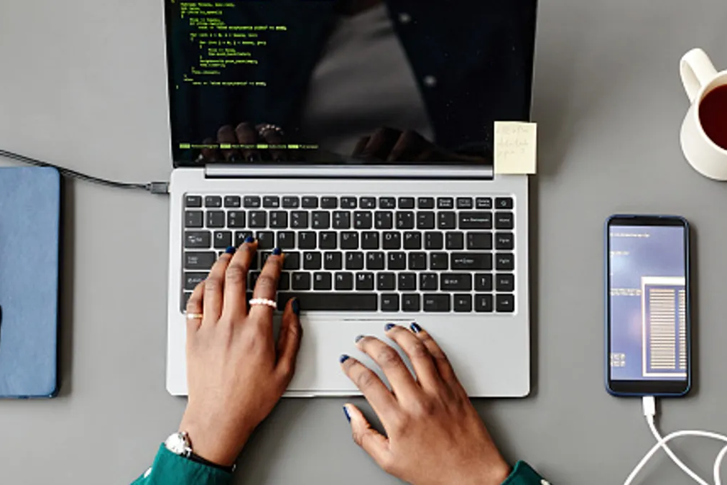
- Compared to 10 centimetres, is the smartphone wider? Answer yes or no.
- No
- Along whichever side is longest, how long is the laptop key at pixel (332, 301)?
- 9.0 centimetres
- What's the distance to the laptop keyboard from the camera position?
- 95.9 centimetres
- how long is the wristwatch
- 6.4 centimetres
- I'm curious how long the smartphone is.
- 16.1 centimetres
